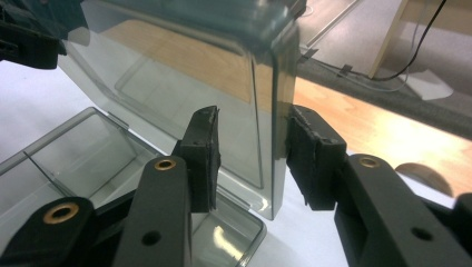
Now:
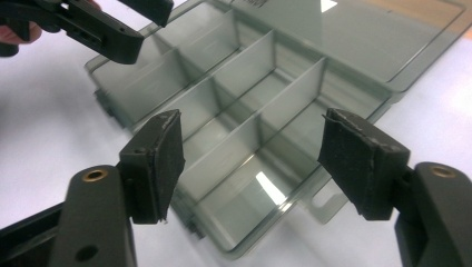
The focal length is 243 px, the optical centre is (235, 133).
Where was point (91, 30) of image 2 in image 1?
moved
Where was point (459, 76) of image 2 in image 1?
hidden
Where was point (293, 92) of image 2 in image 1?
hidden
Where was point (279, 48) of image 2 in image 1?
hidden
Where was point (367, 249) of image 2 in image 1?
out of view
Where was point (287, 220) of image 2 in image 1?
out of view
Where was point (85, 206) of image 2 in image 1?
on the gripper
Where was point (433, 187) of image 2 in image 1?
on the gripper
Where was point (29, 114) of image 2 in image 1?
out of view
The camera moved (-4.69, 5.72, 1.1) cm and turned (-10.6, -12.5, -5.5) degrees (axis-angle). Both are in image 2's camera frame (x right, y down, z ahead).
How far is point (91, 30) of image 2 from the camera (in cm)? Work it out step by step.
In image 1: it moved, so can't triangulate
Depth by eye ≈ 13.5 cm
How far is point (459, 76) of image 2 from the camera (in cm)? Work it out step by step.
In image 1: hidden, so can't triangulate
Depth by eye ≈ 18.5 cm
